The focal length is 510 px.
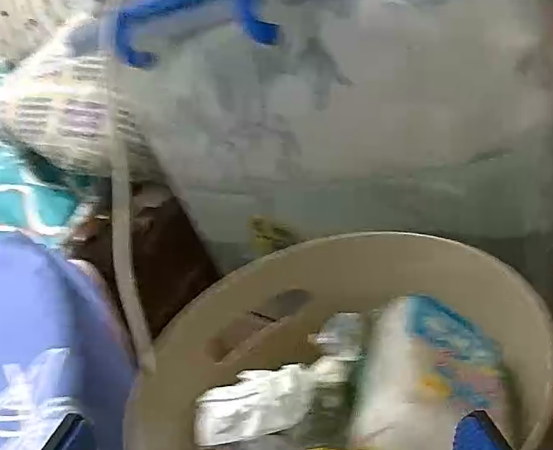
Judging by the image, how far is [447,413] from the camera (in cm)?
19.6

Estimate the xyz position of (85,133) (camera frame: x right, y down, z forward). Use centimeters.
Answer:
(-22.1, -11.1, 56.1)

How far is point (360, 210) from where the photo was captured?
38.3cm

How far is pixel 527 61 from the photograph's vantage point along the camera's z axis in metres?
0.26

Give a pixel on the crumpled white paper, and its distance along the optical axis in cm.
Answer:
[250,406], 27.7 cm

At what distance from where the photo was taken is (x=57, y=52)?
61.4cm

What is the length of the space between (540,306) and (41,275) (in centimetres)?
40.7

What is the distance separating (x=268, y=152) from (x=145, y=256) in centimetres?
26.9

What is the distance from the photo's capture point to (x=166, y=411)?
27.1 cm

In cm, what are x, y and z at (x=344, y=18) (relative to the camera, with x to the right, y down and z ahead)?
(4.1, -12.6, 28.9)

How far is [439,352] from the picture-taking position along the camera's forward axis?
0.736ft

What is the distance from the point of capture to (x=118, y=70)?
48.7cm

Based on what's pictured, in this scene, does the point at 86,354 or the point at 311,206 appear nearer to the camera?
the point at 86,354

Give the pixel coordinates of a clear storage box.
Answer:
(358, 108)

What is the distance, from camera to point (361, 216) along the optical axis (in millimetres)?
387

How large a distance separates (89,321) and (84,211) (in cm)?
31.3

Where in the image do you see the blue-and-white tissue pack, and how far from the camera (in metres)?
(440, 372), 0.214 metres

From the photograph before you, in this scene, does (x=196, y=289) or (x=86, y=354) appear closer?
(x=86, y=354)

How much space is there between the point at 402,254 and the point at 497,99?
0.368 ft
